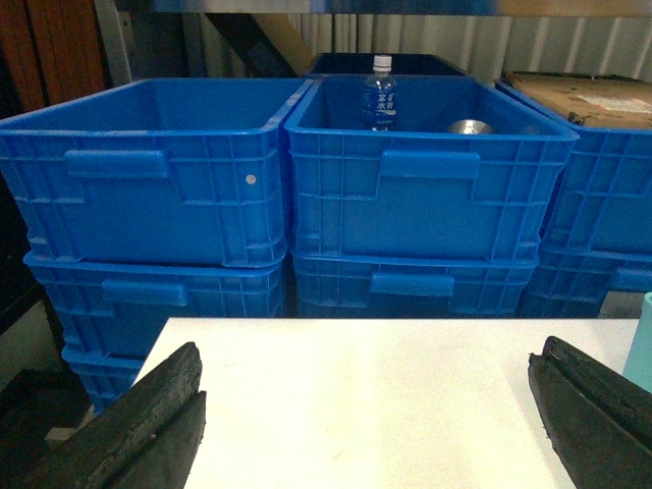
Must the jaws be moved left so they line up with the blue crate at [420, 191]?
Nope.
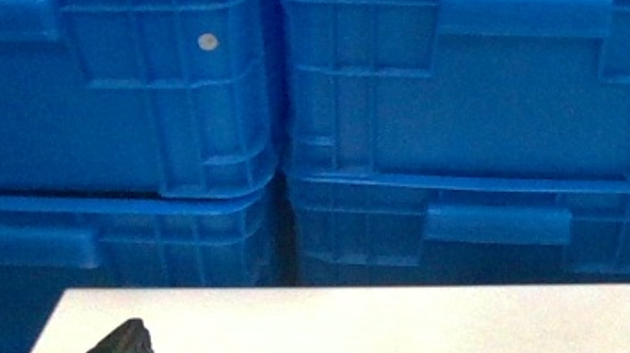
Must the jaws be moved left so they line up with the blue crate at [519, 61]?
Nope.
